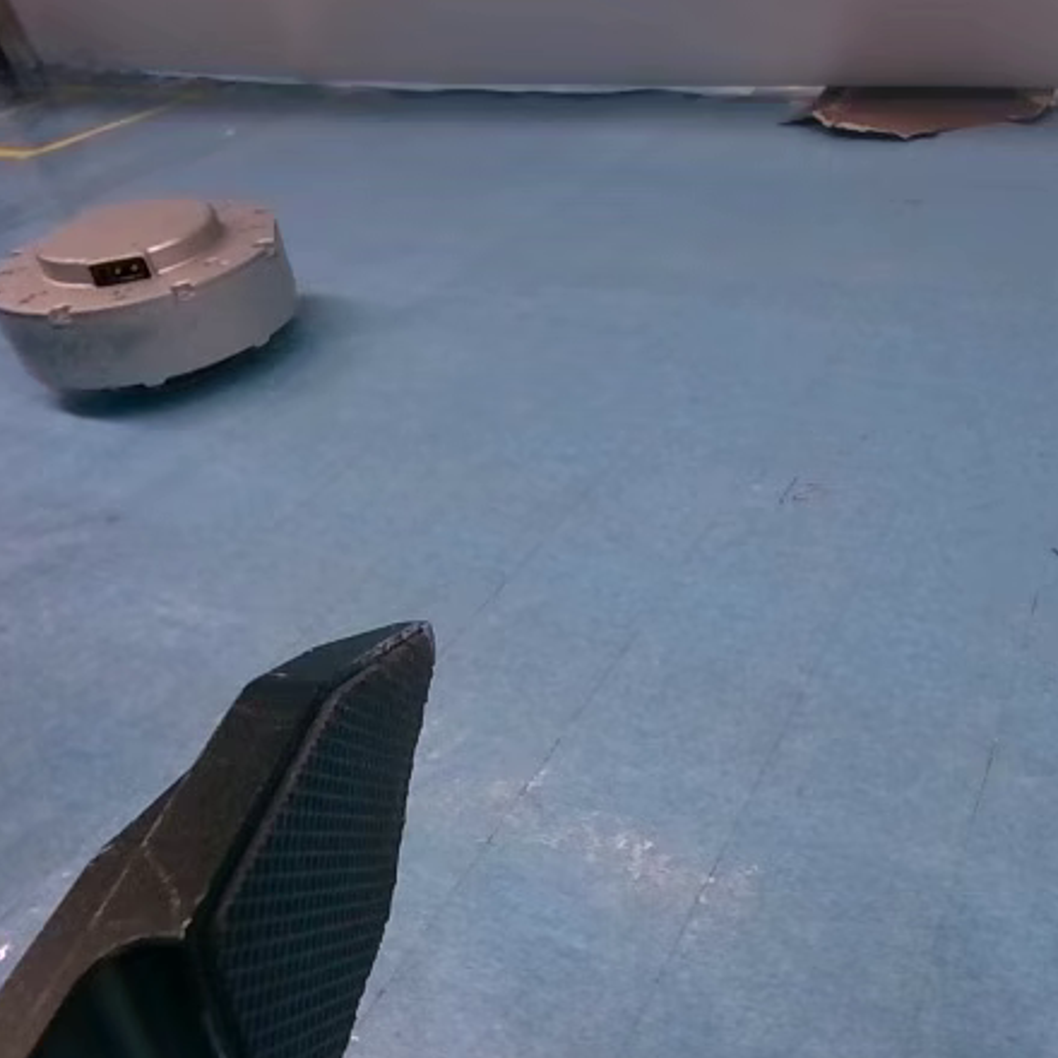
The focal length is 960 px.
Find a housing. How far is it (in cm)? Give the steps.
Location: (133, 330)
Opposite edges: (7, 338), (283, 239)
Span in pixels = √((283 − 7)² + (338 − 239)²) = 293 px
Physical span ≈ 9.8 cm
Depth = focal length × physical span / span in pixels = 960 × 9.8 / 293 = 32.1 cm
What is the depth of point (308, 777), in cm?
7.2
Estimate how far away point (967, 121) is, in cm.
48.3
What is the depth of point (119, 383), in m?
0.330
